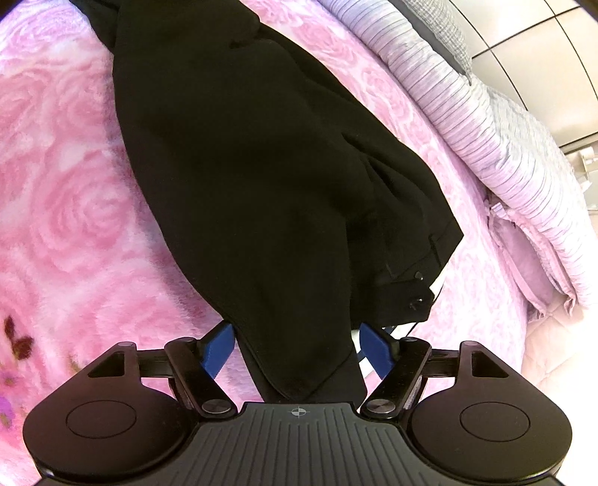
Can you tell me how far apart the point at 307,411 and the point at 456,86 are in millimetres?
696

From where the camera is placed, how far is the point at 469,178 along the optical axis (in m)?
0.577

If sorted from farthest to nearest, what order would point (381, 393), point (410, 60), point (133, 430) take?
point (410, 60)
point (381, 393)
point (133, 430)

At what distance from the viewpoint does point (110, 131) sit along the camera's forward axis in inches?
7.22

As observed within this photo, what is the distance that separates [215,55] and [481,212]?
670mm

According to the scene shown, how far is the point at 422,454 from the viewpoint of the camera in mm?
41

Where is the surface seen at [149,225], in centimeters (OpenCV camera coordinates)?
(-12.2, -2.6, 19.6)

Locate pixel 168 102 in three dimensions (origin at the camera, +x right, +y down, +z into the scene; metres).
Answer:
(-0.098, -0.114, 0.162)

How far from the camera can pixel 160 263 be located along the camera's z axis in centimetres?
19.8

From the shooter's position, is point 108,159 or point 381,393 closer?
point 381,393

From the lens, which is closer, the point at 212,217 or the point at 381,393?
the point at 381,393

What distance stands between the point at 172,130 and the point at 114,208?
0.078 m

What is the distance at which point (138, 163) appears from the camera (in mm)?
169

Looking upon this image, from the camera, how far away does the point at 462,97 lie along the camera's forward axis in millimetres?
479

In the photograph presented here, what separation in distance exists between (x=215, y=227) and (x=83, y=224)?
0.113 meters

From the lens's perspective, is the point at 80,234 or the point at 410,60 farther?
the point at 410,60

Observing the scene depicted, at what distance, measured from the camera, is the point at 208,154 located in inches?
7.04

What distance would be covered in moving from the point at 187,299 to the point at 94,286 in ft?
0.253

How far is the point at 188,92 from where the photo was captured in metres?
0.167

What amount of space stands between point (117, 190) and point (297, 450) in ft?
0.736

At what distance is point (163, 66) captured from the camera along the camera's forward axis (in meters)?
0.163

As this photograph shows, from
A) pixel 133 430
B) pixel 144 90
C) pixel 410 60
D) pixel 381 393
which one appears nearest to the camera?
pixel 133 430

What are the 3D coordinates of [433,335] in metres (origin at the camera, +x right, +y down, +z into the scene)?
(0.188, 0.109, 0.359)
